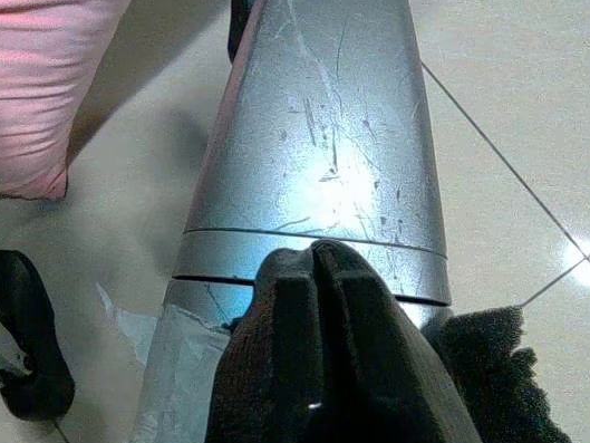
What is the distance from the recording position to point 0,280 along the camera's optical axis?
50.0cm

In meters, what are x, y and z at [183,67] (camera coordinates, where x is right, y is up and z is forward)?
(-0.140, 0.192, 0.557)

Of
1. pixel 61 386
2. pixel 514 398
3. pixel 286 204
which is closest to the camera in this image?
pixel 514 398

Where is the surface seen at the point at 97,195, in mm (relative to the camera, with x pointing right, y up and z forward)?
(-240, 31, 536)

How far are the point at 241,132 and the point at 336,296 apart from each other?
0.229 feet

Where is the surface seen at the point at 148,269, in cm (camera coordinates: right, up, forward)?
(-17.5, -5.8, 53.0)

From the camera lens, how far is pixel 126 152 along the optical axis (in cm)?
54.3

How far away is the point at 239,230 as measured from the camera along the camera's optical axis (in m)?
0.115

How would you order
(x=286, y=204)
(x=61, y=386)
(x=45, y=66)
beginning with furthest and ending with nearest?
(x=61, y=386) → (x=45, y=66) → (x=286, y=204)

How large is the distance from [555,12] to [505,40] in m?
0.072

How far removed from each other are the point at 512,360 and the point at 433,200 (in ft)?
0.159

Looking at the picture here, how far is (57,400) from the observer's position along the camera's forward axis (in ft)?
1.587

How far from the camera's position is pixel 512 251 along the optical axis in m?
0.536

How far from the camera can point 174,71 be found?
556 mm

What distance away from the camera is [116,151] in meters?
0.542

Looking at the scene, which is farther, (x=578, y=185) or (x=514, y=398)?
(x=578, y=185)

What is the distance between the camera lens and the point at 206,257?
114 mm

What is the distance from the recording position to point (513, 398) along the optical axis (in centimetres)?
9.2

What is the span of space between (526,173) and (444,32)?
7.79 inches

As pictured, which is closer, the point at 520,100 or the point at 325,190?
the point at 325,190

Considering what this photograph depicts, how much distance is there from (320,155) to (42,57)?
358mm
